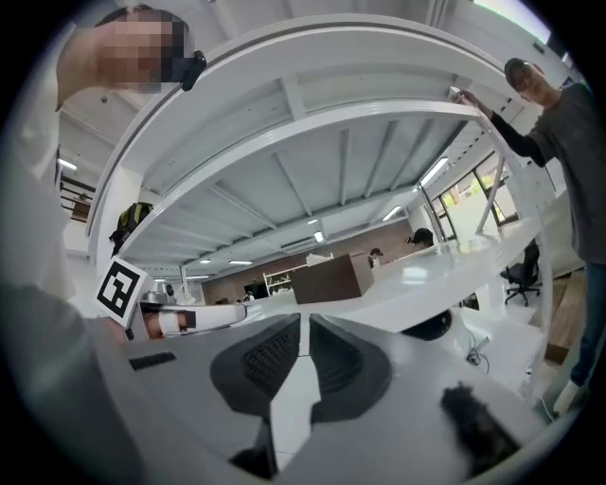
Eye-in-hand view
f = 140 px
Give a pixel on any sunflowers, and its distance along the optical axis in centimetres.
I can't see the sunflowers here.
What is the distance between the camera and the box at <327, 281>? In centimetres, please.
I'd say 32.9 centimetres.
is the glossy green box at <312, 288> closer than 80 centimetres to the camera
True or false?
I don't see any glossy green box in this image.
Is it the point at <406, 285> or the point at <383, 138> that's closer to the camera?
That's the point at <406, 285>.
